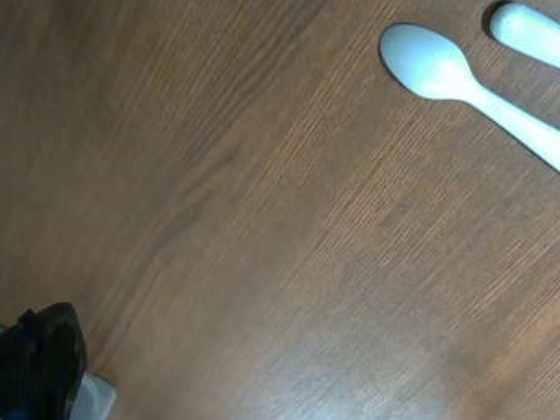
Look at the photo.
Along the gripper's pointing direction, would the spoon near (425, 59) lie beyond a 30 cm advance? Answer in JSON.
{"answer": false}
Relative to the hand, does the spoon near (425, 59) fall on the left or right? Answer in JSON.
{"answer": "right"}
